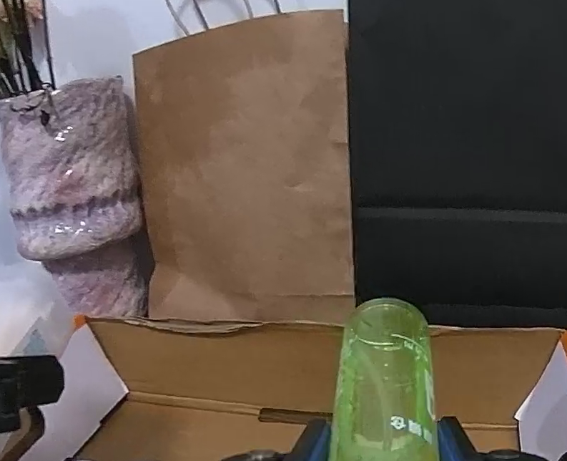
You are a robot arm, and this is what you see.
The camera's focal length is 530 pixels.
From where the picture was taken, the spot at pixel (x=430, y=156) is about 31.4 cm away.
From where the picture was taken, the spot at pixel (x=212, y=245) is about 44.3 cm away.
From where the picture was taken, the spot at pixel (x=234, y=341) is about 33.5 cm away.
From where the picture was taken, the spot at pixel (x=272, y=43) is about 39.1 cm away.
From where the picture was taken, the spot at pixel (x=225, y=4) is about 45.6 cm away.
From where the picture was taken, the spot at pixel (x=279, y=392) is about 33.5 cm away.
